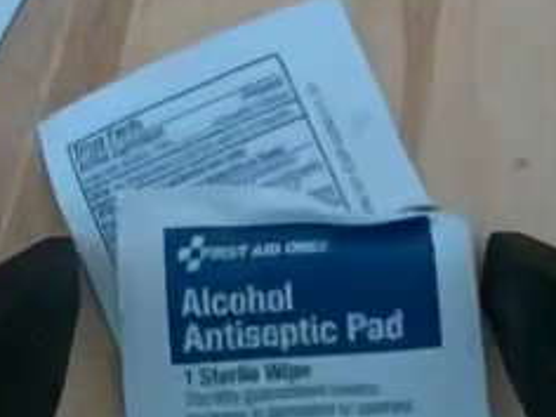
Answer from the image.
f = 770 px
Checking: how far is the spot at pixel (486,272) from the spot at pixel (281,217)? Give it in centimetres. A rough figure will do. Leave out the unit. 3
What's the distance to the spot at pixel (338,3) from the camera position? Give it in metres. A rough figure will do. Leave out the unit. 0.12
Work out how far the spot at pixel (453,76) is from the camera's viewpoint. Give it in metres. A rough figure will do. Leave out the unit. 0.12
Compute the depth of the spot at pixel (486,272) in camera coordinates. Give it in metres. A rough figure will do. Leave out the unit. 0.11
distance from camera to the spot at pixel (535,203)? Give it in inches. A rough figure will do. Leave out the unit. 5
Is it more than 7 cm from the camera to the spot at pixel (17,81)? Yes.
